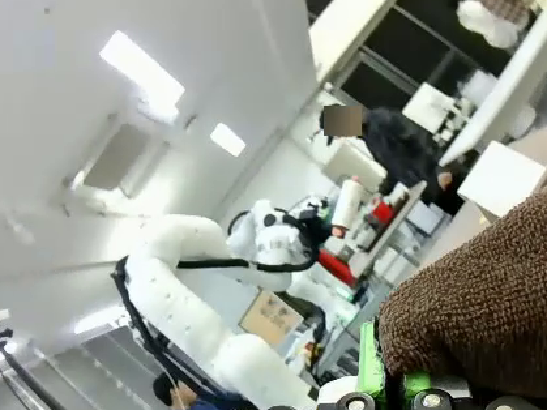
1. Determine whether pixel x=424, y=402 is positioned at a distance of less than 0.13 m from the camera.
Yes
2. Next: pixel x=231, y=162 or pixel x=345, y=317, which is closer to the camera?
Pixel x=345, y=317
3. Which is at less depth: pixel x=443, y=47 or pixel x=109, y=173?
Pixel x=109, y=173
4. Check whether the distance from the camera to pixel x=82, y=127 is below 6.4 m.
Yes
